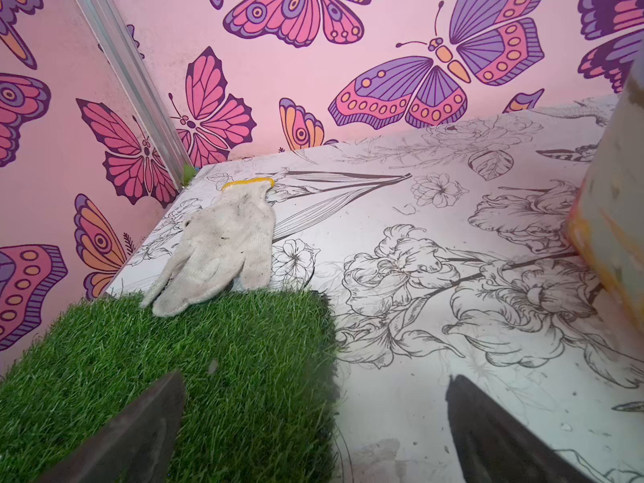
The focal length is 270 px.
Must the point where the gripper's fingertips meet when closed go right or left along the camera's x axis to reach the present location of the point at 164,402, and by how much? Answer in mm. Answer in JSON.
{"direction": "left", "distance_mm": 45}

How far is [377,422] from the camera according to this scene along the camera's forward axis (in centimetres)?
15.5

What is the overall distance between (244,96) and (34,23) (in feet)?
0.829

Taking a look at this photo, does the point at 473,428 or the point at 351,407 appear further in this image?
the point at 351,407

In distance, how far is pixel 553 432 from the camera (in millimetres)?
140

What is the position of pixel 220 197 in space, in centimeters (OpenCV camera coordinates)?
(-13.9, -5.6, 36.3)

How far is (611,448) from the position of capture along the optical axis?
5.24 inches

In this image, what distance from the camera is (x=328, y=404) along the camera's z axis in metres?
0.158

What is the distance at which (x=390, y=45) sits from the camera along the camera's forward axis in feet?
1.296

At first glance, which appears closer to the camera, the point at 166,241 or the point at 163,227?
the point at 166,241

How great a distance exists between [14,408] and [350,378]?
0.234 metres

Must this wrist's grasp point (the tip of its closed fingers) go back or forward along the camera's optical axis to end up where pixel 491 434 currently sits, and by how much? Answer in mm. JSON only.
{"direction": "back", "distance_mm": 21}

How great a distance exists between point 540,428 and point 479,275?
9.6 centimetres

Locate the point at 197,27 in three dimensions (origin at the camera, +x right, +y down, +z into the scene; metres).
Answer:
(-0.185, -0.297, 0.390)

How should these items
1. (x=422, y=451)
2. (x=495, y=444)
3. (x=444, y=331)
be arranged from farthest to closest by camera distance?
1. (x=444, y=331)
2. (x=422, y=451)
3. (x=495, y=444)

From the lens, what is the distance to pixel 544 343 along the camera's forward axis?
170 mm

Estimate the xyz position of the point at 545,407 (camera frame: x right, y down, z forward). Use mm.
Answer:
(116, 81, 148)

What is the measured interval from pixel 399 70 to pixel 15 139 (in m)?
0.484

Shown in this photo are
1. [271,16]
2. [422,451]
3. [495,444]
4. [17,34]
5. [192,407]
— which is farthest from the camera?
[271,16]

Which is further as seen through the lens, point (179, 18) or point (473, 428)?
point (179, 18)

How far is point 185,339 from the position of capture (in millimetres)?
202

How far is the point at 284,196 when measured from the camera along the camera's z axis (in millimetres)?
352

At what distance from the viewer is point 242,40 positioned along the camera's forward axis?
0.398 meters

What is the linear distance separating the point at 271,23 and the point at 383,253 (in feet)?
1.176

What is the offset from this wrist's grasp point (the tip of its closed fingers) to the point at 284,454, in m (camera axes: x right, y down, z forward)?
(-0.015, 0.053, 0.045)

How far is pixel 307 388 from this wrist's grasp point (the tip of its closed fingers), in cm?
7.4

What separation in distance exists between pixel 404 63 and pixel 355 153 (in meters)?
0.146
